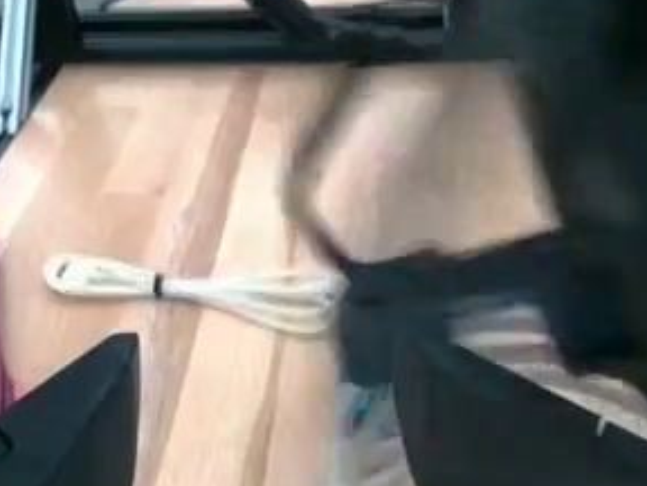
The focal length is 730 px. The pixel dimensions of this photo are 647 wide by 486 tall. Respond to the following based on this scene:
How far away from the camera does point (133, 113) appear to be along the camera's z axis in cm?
56.2

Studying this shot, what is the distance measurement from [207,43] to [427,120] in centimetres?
20.3

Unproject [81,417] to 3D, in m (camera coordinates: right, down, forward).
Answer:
(-0.025, 0.018, 0.072)

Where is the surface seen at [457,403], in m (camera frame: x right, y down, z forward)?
(0.015, 0.019, 0.088)

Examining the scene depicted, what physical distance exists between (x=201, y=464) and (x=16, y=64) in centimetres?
37.9

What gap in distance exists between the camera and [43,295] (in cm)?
40.9

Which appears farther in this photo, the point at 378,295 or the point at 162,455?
the point at 162,455

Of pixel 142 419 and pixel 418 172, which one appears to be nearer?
pixel 142 419

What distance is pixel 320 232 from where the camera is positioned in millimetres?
453

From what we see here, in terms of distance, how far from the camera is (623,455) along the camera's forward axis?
73 millimetres

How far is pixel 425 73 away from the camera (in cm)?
60.1

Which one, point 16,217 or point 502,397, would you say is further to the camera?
point 16,217

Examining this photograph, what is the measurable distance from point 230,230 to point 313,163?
88 mm

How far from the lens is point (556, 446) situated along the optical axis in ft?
0.242

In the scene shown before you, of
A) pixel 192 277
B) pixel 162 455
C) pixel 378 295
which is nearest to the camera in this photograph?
pixel 378 295

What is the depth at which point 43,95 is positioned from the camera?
58.8 centimetres

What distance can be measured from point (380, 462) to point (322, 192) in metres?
0.200

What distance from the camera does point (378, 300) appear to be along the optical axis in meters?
0.203

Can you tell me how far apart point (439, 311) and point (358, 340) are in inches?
0.90

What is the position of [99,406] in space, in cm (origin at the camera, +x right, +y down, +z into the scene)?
(-2.4, 1.8, 7.6)

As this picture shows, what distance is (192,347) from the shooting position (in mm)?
382

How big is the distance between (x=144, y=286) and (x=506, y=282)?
26.2 centimetres

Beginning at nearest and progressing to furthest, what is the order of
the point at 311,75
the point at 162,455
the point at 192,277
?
the point at 162,455
the point at 192,277
the point at 311,75
